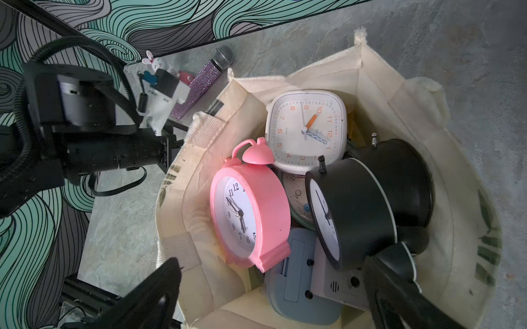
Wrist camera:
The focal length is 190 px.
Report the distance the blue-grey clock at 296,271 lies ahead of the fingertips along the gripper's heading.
74 millimetres
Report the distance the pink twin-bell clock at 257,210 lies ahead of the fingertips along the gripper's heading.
73 millimetres
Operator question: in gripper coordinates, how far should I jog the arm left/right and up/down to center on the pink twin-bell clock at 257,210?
Left: 11 millimetres, then down: 26 millimetres
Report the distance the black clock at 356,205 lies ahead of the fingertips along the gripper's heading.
47 millimetres
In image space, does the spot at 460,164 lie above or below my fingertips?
Above
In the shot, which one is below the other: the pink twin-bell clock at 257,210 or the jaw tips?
The jaw tips
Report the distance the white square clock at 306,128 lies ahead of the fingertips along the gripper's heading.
143 millimetres
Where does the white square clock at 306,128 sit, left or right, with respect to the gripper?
Right
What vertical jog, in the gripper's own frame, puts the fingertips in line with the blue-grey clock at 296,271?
Down: 108 millimetres
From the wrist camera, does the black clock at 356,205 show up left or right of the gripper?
Right
